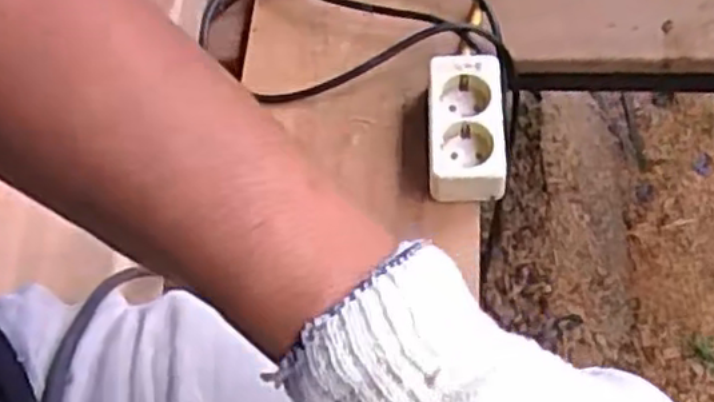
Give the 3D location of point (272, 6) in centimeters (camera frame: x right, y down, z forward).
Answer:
(-7.2, -16.9, 77.1)

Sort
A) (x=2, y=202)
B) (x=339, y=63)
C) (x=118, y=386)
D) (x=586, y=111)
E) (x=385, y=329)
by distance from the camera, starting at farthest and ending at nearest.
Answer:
(x=586, y=111) > (x=339, y=63) > (x=2, y=202) > (x=118, y=386) > (x=385, y=329)

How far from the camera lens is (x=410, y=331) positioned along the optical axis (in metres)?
0.280

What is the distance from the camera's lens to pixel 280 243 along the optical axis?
0.286 metres

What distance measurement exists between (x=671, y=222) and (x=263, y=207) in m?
1.576

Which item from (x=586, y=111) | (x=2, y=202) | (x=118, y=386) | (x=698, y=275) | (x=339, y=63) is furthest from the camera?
(x=586, y=111)

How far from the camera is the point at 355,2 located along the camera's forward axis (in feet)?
2.455

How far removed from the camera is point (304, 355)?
0.281 m

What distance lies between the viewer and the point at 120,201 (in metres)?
0.293

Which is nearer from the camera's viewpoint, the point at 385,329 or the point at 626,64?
the point at 385,329

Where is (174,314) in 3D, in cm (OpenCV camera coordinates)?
(-8.8, 5.5, 45.5)

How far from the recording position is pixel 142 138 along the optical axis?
0.943ft

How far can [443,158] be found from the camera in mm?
655

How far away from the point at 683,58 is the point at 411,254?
0.524m

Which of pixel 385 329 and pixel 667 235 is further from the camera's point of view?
pixel 667 235

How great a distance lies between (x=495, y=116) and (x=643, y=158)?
4.084 ft

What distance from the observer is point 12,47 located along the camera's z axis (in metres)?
0.289

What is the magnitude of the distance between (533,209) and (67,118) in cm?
151.7

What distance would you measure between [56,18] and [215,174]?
73 mm

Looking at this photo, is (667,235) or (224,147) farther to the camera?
(667,235)

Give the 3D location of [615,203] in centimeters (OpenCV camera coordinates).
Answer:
(51.3, 0.6, 172.4)

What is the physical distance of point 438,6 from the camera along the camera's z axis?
0.747 meters

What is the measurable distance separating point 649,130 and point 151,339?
5.137 feet
